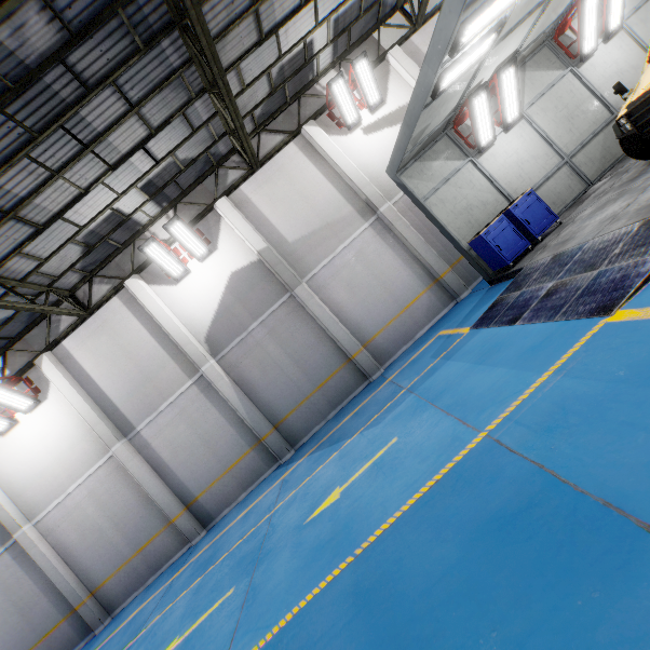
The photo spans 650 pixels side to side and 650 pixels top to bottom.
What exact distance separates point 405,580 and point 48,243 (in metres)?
11.6

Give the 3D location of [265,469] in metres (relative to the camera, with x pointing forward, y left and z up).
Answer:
(11.50, 1.99, -4.81)

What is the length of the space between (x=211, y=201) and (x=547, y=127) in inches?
420

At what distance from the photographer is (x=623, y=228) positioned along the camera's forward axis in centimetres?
533

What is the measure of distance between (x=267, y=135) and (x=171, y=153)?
3572 mm

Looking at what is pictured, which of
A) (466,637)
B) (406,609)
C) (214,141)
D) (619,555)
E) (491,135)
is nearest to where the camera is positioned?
(619,555)

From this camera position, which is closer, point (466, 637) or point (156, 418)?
point (466, 637)

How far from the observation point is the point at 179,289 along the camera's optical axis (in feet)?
38.8

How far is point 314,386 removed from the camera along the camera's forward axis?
1164cm

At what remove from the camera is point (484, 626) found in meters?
2.13

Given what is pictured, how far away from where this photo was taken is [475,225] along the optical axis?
9798 millimetres

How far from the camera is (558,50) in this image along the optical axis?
32.8ft

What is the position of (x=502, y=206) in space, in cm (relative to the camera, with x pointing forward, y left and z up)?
(983, -507, 337)

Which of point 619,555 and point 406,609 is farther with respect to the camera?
point 406,609

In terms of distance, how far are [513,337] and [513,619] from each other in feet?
14.2

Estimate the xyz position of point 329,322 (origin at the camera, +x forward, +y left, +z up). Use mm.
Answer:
(11523, -166, 85)

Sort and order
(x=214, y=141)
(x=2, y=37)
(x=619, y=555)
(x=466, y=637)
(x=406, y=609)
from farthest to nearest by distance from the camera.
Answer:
(x=214, y=141), (x=2, y=37), (x=406, y=609), (x=466, y=637), (x=619, y=555)

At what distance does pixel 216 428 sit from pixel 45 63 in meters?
9.83

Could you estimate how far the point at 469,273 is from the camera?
11816 mm

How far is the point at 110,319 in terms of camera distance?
11.8 meters

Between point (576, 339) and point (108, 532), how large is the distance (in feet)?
46.5

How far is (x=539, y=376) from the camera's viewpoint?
159 inches
